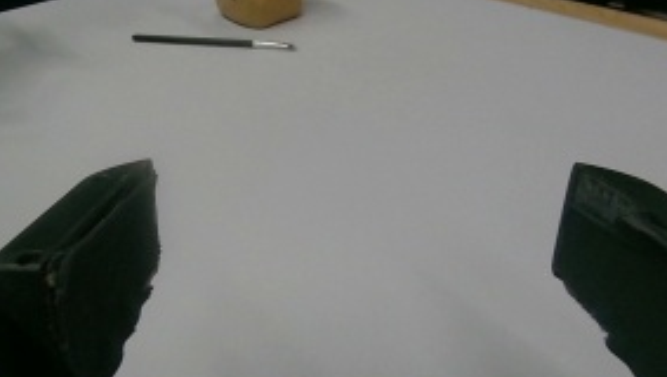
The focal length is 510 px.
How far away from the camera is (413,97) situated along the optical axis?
341mm

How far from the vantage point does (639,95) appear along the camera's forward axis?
33.2cm

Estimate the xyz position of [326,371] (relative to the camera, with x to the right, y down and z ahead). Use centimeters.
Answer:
(-0.3, 6.6, 18.7)

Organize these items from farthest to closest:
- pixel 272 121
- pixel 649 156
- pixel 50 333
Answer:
1. pixel 272 121
2. pixel 649 156
3. pixel 50 333

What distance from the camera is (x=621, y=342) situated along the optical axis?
0.270ft

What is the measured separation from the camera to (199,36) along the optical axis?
43.8cm

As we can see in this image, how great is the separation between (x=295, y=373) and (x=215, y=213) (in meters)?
0.10

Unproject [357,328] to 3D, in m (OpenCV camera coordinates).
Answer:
(0.009, 0.054, 0.201)

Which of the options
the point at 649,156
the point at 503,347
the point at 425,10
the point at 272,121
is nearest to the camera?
the point at 503,347

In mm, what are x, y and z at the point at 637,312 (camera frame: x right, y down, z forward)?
(44, 18, 78)

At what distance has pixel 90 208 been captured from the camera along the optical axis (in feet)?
0.25

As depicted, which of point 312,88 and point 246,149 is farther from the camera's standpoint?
point 312,88

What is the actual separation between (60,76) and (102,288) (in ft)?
1.23

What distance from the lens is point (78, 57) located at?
1.345ft

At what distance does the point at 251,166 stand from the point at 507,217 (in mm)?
137

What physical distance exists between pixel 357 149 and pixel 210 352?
14.6 cm

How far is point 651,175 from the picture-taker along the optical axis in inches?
10.60

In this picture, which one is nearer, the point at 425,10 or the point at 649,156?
the point at 649,156

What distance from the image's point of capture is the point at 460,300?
0.690 ft

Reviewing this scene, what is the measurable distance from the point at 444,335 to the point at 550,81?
226 mm

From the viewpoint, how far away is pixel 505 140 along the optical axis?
0.30 meters

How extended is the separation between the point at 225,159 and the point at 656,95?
274mm

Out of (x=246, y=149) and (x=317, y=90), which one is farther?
(x=317, y=90)
